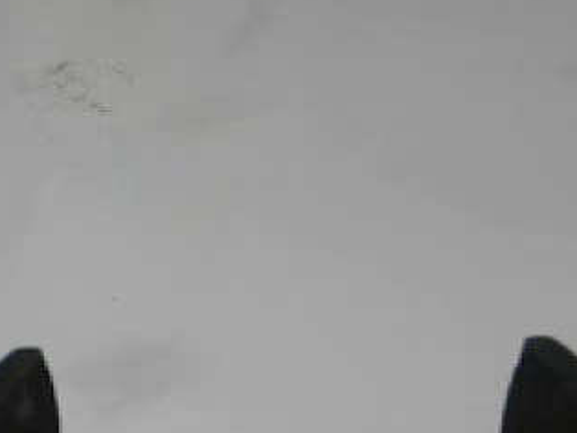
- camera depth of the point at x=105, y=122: 0.468 m
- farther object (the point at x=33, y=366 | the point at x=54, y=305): the point at x=54, y=305
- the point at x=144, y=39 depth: 0.507 m
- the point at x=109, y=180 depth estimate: 0.443 m
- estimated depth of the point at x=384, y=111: 0.463 m
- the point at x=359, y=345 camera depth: 0.380 m
